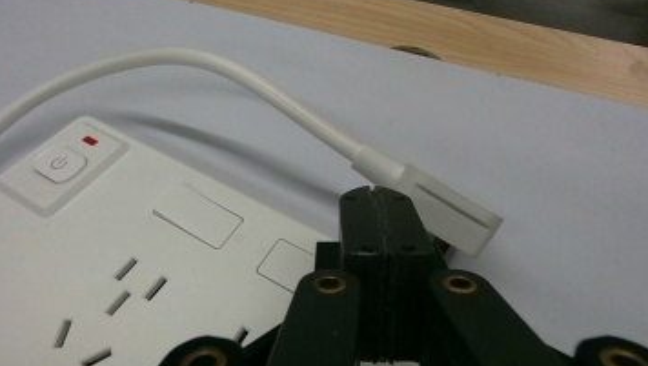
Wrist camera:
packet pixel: No packet in this image.
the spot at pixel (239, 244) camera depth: 13 centimetres.
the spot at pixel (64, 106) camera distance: 21 centimetres.
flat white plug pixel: (450, 212)
